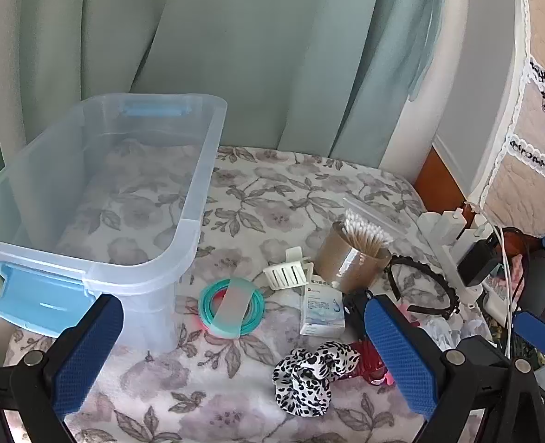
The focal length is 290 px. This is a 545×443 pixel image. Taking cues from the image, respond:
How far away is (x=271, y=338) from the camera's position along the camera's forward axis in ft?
0.873

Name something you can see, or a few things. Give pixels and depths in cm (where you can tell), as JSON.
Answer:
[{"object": "floral blanket", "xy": [198, 407], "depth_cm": 20.0}, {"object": "white clip", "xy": [287, 272], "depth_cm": 29.8}, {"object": "clear container", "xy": [96, 193]}, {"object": "small box", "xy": [321, 309], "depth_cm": 27.5}, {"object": "black headband", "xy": [425, 286], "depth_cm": 34.5}, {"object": "leopard scrunchie", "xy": [309, 374], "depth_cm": 19.5}]

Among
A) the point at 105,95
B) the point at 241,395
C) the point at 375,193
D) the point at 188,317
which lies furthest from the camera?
the point at 375,193

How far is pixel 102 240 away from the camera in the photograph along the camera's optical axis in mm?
303

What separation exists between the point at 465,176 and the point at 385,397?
1.218 ft

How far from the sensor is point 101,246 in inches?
11.71

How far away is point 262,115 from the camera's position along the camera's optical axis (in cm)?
49.5

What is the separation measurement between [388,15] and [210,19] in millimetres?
286

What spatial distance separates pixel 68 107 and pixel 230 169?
11.41 inches

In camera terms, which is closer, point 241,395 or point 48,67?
point 241,395

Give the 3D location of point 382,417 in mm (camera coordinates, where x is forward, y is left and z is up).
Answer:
(209, -110, -186)

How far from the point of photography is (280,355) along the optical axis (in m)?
0.253

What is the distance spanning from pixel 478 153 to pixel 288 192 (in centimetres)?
33.6

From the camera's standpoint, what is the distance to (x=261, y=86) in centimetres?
44.9

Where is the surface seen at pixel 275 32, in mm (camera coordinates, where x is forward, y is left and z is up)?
(376, -13, 297)

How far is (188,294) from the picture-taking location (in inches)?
11.34

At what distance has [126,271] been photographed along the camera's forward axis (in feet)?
0.459

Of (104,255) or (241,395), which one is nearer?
(241,395)
